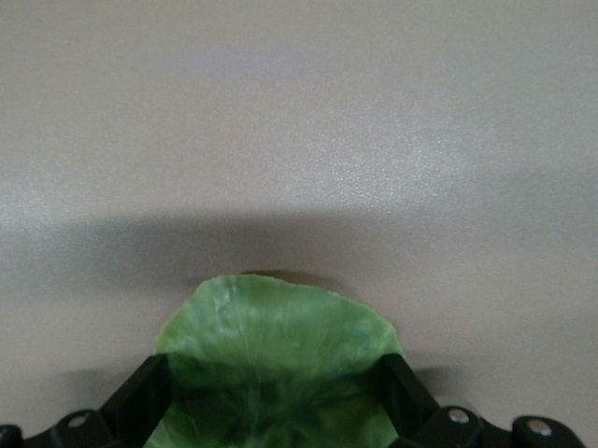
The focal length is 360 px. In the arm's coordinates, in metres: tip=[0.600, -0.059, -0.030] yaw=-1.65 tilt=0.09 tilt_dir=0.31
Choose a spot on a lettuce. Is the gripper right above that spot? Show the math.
Lettuce: at (276, 364)
Going straight down, the gripper lands at: (277, 356)
Gap right in the picture: about 0.003 m
Gap up in the picture: about 0.011 m (measured parallel to the ground, though from here the point appears below the landing spot)
Picture right, in the arm's axes = (cos(yaw), sin(yaw)) = (cos(-1.65), sin(-1.65)) = (-0.079, -0.997)
Picture up, in the arm's axes = (-sin(yaw), cos(yaw)) = (0.997, -0.079)
Move = gap right * picture right + gap up * picture up = 0.003 * (-0.079, -0.997) + 0.011 * (0.997, -0.079) = (0.011, -0.004) m
Goal = tip + move = (0.600, -0.059) + (0.011, -0.004) = (0.611, -0.063) m
Length of the move = sqrt(0.011^2 + (-0.004)^2) = 0.012 m
Lined up (within 0.02 m)? 0.012 < 0.02, so yes
